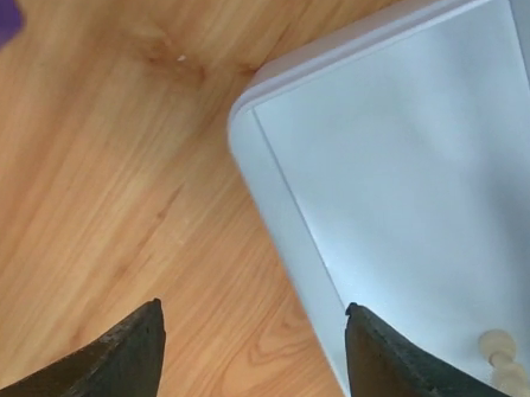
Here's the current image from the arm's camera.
depth at the white bin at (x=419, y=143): 20.4 cm
the small cream wooden pawn left-right relation to gripper: right
gripper lateral delta to the white bin: 6.5 cm to the right
the small cream wooden pawn distance to camera: 24.5 cm
